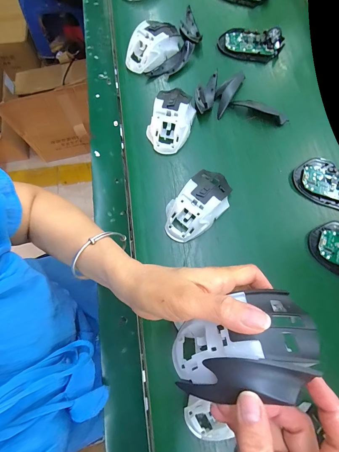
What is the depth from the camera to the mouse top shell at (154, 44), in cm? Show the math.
Edges: (127, 46), (182, 46)
Physical size parallel to the image plane ≈ 9.6 cm
Size in pixels = 182 − 127 = 55 px
Focal length ≈ 240 px
Depth = focal length × physical size / size in pixels = 240 × 9.6 / 55 = 41.9 cm
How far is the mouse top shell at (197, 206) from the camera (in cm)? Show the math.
Edges: (224, 176), (168, 236)
Physical size parallel to the image plane ≈ 11.6 cm
Size in pixels = √((224 − 168)² + (236 − 176)²) = 82 px
Depth = focal length × physical size / size in pixels = 240 × 11.6 / 82 = 34.0 cm
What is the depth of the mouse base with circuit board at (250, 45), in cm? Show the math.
Edges: (216, 46), (284, 44)
Physical size parallel to the image plane ≈ 12.4 cm
Size in pixels = √((284 − 216)² + (46 − 44)²) = 68 px
Depth = focal length × physical size / size in pixels = 240 × 12.4 / 68 = 43.8 cm
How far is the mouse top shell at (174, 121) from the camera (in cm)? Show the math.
Edges: (179, 88), (161, 154)
Physical size parallel to the image plane ≈ 10.9 cm
Size in pixels = √((179 − 161)² + (154 − 88)²) = 68 px
Depth = focal length × physical size / size in pixels = 240 × 10.9 / 68 = 38.5 cm
